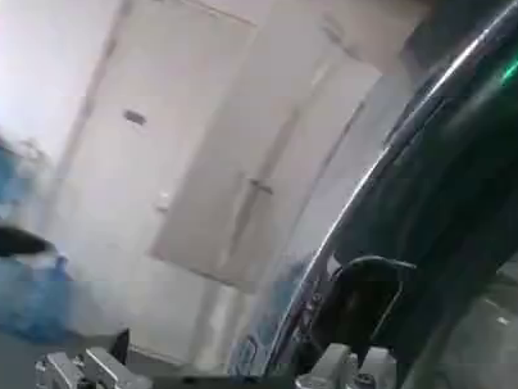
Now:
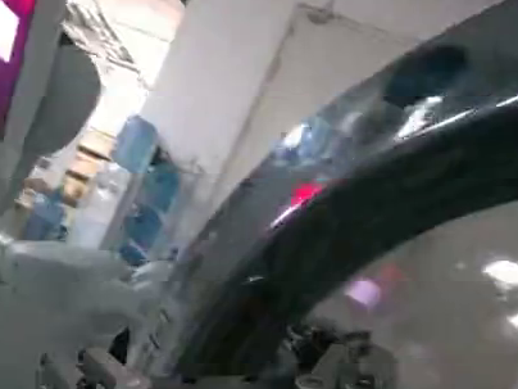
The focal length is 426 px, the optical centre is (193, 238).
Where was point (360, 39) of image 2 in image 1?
[197, 17]
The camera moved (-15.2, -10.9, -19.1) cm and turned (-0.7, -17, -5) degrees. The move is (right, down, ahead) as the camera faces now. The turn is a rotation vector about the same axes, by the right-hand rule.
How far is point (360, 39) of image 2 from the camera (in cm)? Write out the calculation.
In image 1: (197, 17)
Lens distortion: small
With the camera's turn undone = (197, 17) rotated by (0.7, 17, 5) degrees = (349, 5)
Shift in y = 5 − 39 = -34 px
Pixels from centre = 5 − 238 = -233 px
Depth = (focal length × move down − pixels from centre × move ahead) ÷ shift = (426 × (-10.9) − (-233) × (-19.1)) ÷ (-34) = (-4643.4 − 4450.3) ÷ (-34) = -9093.7 ÷ (-34) = 267.5 cm
